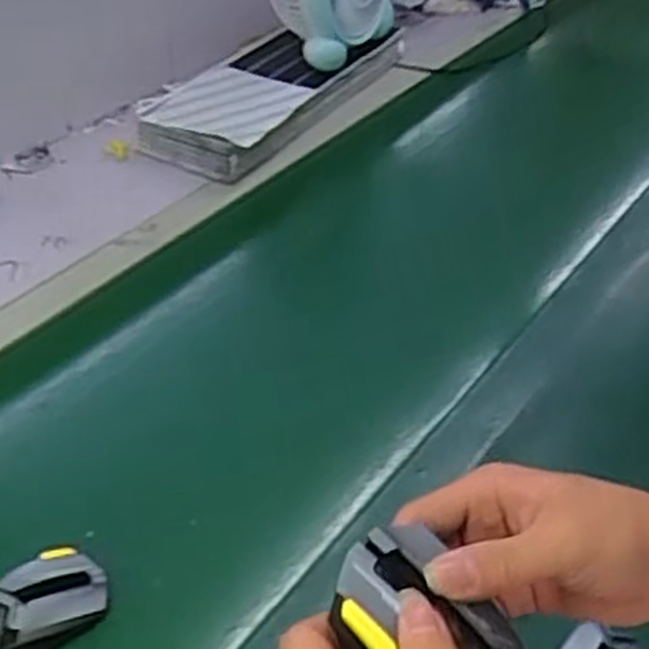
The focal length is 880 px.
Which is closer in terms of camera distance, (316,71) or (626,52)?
(316,71)

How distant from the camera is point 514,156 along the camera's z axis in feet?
5.221

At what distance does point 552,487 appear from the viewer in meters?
0.381

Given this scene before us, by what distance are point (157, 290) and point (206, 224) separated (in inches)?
3.99

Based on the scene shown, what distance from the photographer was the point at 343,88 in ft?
4.177

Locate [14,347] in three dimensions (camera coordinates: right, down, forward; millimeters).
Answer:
(-312, 23, 894)

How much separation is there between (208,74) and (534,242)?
78.3 cm

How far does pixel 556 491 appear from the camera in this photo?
0.380m

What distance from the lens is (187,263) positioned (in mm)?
1074

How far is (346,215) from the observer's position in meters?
1.298

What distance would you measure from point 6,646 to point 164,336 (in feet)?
1.825

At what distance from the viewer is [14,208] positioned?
3.465 feet

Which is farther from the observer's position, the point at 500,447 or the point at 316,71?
the point at 316,71

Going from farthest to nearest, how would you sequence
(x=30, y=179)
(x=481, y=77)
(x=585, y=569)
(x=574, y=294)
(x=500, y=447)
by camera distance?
(x=481, y=77) > (x=30, y=179) > (x=574, y=294) > (x=500, y=447) > (x=585, y=569)

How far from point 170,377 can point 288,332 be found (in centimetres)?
21.4

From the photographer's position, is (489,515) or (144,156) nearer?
(489,515)

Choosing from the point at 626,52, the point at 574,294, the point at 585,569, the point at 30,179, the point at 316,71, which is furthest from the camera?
the point at 626,52

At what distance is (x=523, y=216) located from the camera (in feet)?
5.484

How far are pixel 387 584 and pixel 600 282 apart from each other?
2.491 ft

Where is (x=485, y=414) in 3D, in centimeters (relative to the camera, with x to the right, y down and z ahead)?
(15.6, 8.7, 85.7)

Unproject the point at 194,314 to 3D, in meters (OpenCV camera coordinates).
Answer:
(-0.171, -0.013, 1.164)

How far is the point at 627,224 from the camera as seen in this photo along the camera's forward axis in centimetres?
112.9

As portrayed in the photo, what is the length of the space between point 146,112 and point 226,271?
24.1 cm
